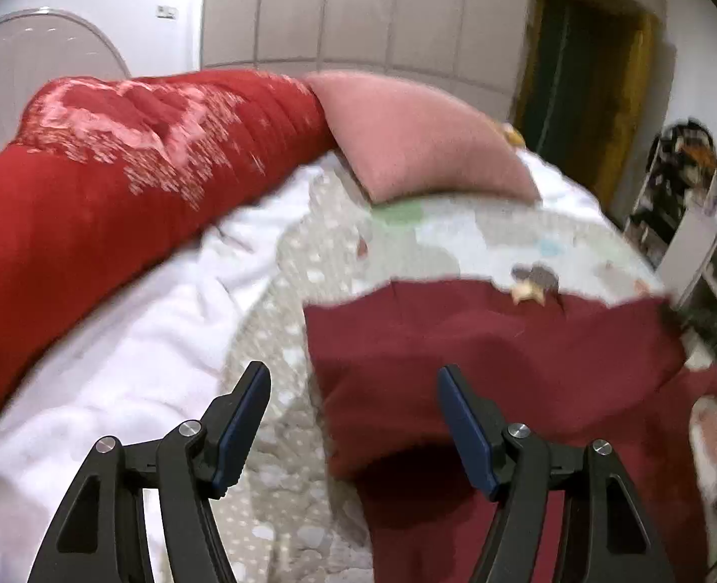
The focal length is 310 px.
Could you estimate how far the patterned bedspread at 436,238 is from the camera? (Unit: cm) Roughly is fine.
39cm
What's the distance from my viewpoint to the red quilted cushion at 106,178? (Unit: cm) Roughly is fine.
19cm
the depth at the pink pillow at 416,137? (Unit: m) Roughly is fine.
0.40m
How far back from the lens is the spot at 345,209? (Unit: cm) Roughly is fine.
41cm
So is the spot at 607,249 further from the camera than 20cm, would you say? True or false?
true
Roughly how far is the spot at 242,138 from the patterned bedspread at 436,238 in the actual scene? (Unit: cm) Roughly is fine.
30cm
